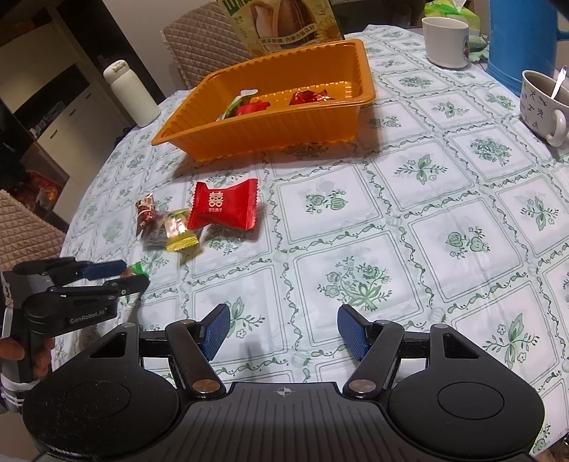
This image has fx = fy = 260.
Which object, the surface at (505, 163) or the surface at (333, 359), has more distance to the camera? The surface at (505, 163)
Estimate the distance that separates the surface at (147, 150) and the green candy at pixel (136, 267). 0.30 m
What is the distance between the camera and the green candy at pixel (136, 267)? 0.26 m
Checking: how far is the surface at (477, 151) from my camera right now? 0.22 m
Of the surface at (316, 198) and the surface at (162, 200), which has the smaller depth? The surface at (316, 198)
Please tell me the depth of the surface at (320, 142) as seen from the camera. 0.29 m
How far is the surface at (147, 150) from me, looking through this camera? 0.45 m
